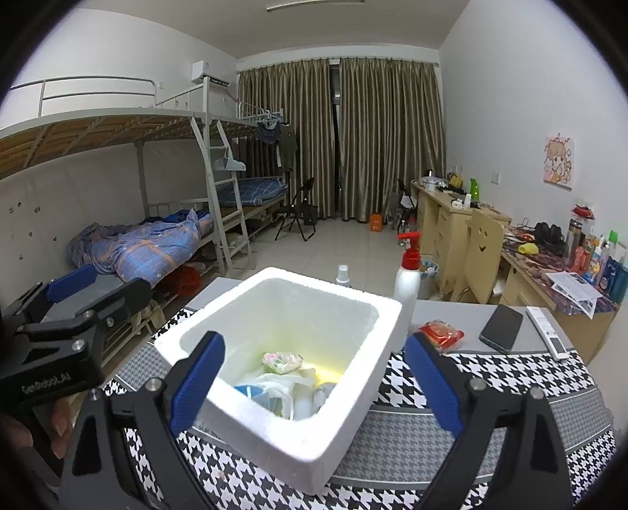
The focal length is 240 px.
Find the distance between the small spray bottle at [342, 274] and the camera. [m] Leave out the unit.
0.372

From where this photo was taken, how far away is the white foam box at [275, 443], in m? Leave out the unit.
0.103

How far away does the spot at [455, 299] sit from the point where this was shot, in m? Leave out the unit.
1.335

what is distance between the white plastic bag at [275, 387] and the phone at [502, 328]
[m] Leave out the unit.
0.440

